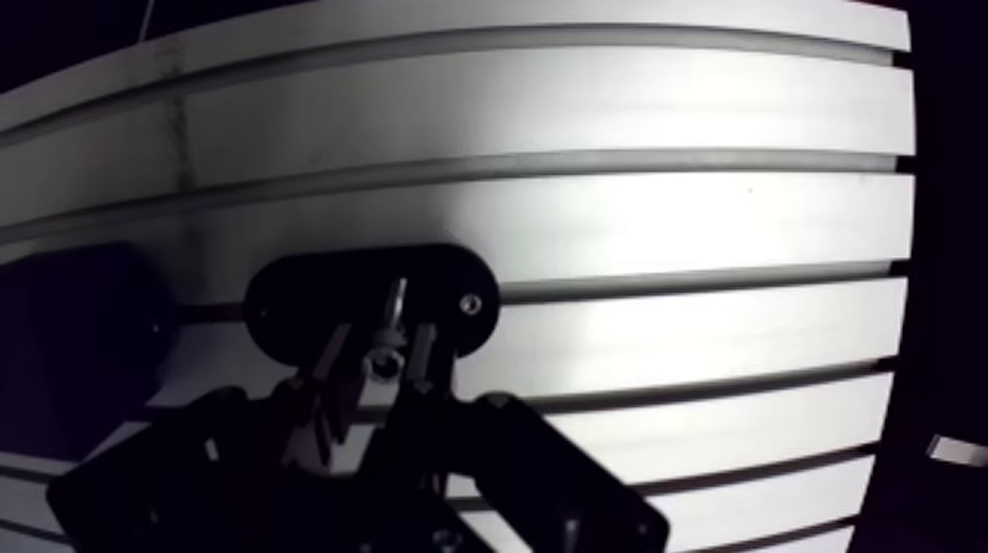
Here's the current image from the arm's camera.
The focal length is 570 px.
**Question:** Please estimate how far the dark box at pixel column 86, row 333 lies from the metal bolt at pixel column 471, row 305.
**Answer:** 158 mm

